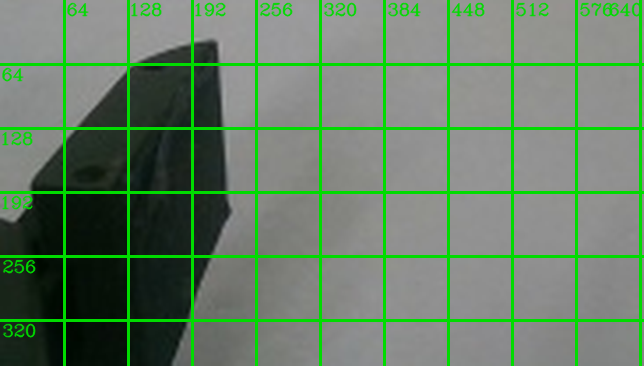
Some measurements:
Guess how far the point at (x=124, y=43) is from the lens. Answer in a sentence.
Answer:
The depth is 15.6 cm.
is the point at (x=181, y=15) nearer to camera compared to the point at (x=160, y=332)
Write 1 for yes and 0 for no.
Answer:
0
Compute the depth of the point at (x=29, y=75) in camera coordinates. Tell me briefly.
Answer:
Depth: 14.8 cm.
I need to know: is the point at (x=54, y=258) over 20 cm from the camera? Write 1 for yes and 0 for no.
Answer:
0
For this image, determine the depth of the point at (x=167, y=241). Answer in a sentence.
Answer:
It's 8.1 cm away.
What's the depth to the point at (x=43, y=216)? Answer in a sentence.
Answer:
That's 7.1 cm.
